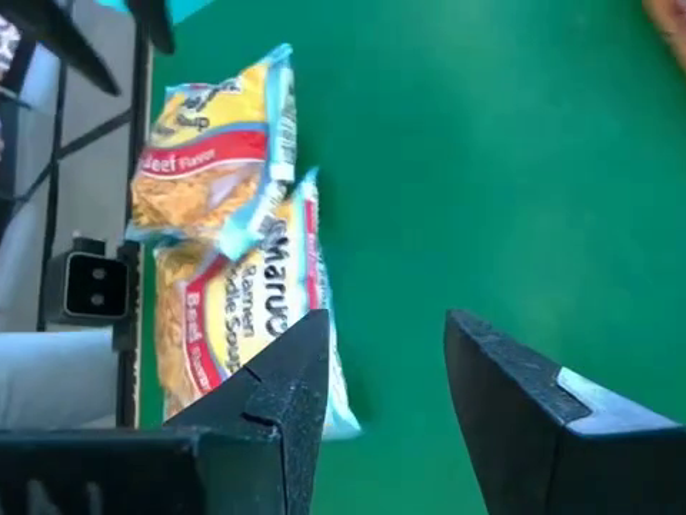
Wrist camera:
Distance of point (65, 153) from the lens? About 82.5 in.
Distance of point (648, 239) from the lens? About 7.3 in.
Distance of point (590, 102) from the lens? About 8.2 in.
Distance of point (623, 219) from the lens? About 7.6 in.
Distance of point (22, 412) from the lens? About 14.3 in.
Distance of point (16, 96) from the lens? About 93.0 in.
